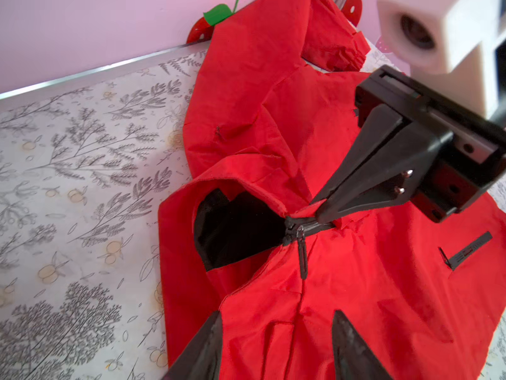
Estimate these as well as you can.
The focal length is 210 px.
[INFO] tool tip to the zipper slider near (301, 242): 0.06 meters
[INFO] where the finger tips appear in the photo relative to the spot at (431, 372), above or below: above
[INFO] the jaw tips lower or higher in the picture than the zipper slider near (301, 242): lower
